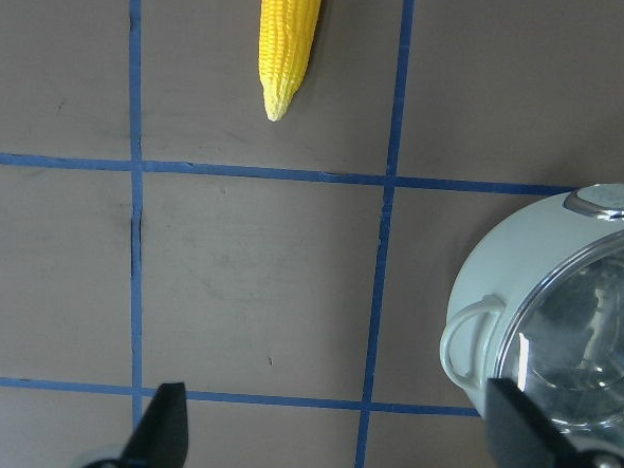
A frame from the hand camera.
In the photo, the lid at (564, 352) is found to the right of the gripper.
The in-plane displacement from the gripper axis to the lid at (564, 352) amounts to 22.4cm to the right and 9.0cm down.
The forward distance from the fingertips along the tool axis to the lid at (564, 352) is 25.8cm.
